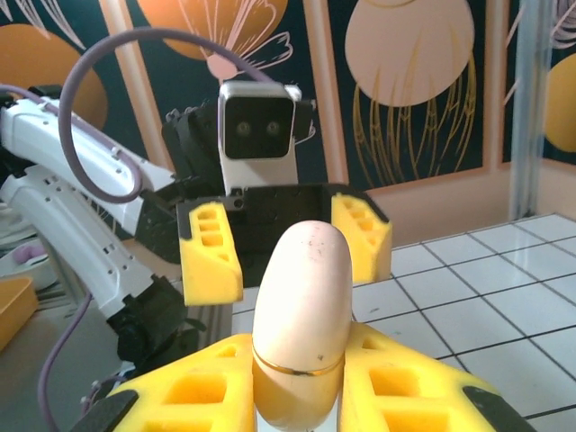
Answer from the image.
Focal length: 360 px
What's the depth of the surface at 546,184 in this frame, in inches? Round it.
30 in from the camera.
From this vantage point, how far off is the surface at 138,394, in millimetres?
62 mm.
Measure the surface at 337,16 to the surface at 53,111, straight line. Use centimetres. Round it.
Just about 52 cm.
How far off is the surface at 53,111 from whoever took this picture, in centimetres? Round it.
That's 37 cm.
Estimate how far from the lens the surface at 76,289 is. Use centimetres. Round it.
About 69 cm from the camera.
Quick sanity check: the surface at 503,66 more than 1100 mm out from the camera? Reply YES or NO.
NO
